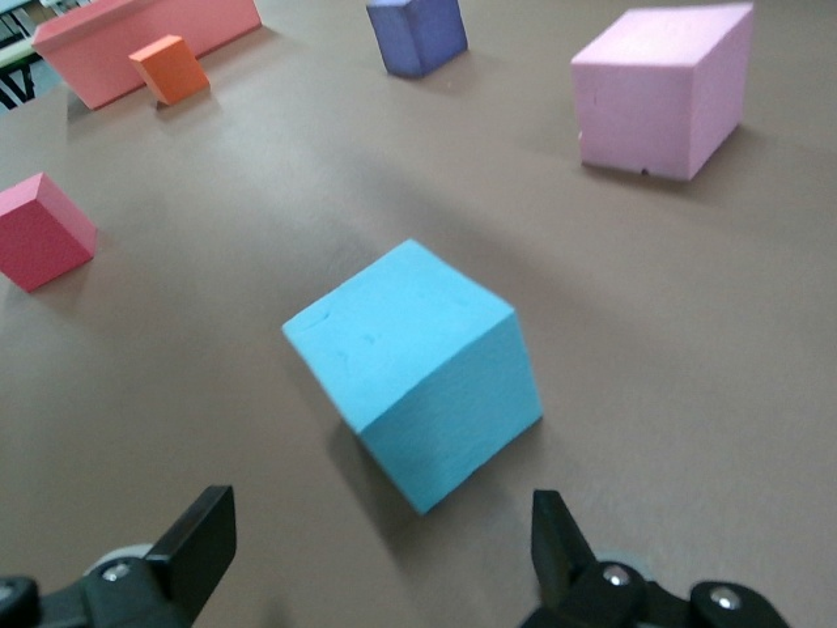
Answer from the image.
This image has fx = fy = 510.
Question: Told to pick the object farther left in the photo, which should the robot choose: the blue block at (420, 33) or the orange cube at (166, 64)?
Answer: The orange cube.

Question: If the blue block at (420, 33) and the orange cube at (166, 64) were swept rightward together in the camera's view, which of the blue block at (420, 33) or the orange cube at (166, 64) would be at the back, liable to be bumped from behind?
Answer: The orange cube.

